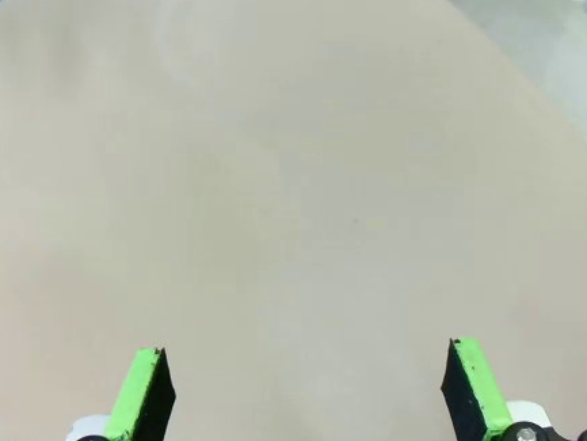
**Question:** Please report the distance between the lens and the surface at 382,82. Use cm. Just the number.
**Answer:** 44

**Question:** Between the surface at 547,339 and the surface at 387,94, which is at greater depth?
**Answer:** surface at 387,94

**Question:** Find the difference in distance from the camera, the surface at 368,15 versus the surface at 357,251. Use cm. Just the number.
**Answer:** 12

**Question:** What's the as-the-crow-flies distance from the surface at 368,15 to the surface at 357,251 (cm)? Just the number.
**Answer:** 27

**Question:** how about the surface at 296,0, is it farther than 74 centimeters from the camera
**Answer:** nope

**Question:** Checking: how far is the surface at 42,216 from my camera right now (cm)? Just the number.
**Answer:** 46

